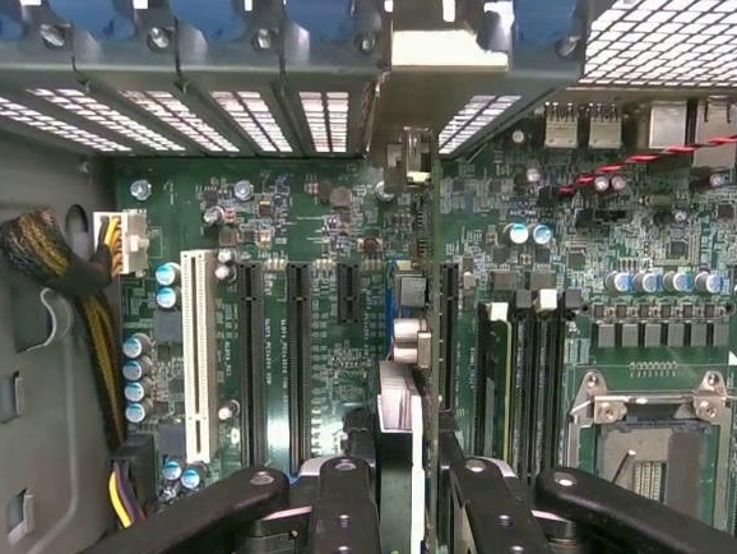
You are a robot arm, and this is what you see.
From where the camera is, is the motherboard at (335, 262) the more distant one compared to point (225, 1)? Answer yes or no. yes
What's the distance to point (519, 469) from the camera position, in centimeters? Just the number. 22.0
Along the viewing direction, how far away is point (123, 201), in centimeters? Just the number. 20.6
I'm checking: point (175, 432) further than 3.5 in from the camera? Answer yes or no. yes
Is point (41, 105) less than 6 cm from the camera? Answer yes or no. no
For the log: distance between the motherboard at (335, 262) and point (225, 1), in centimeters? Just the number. 13.2
